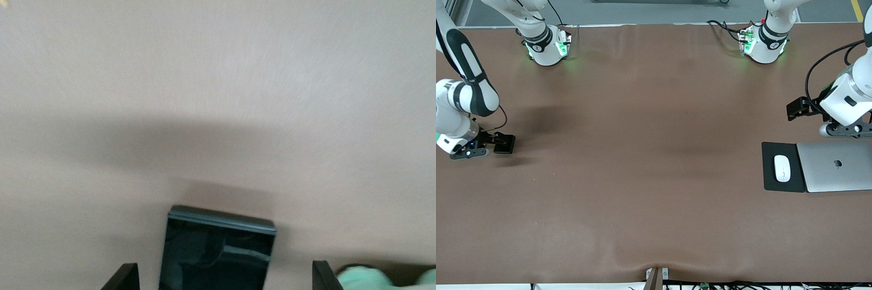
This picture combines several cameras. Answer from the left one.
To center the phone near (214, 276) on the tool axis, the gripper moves 1 cm to the left and 2 cm down.
